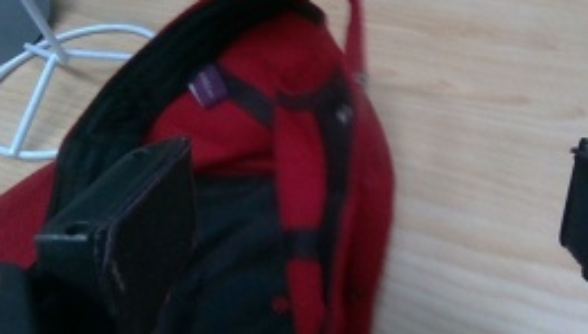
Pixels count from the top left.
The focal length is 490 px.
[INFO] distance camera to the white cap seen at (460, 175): Not visible.
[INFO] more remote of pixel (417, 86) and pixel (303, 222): Pixel (417, 86).
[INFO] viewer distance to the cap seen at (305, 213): 0.23m.
